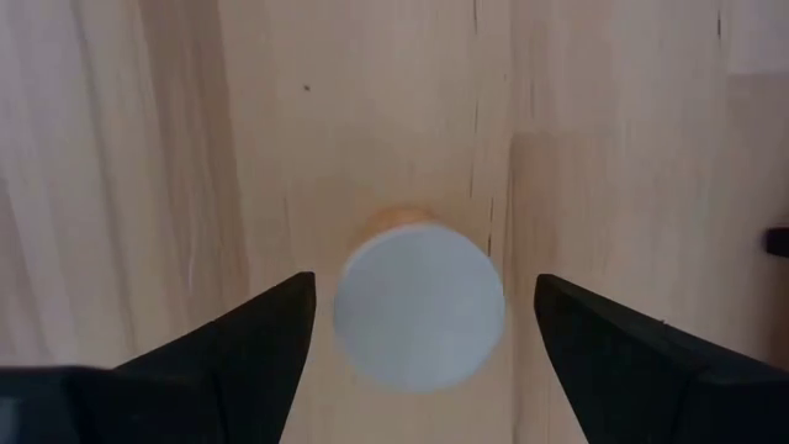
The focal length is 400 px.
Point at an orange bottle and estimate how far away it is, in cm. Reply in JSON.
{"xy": [419, 308], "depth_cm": 11.1}
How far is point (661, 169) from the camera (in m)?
0.168
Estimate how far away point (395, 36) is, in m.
0.153
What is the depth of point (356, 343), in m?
0.112
